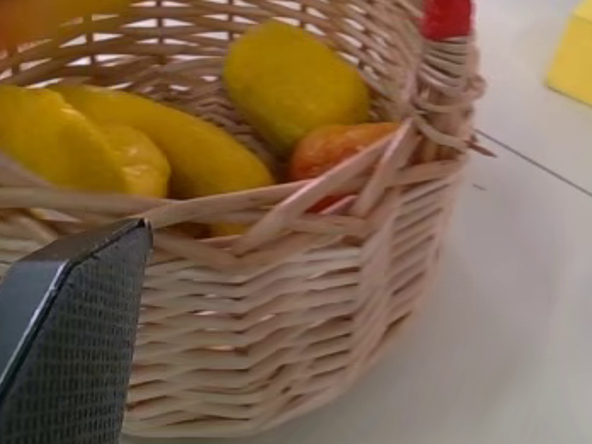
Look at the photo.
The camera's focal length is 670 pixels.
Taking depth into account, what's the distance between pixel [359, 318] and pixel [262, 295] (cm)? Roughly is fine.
4 centimeters
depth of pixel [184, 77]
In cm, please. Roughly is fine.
32 centimeters
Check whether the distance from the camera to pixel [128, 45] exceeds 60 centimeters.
no
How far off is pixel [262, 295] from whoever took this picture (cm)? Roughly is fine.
15 centimeters
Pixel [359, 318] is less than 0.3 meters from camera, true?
yes
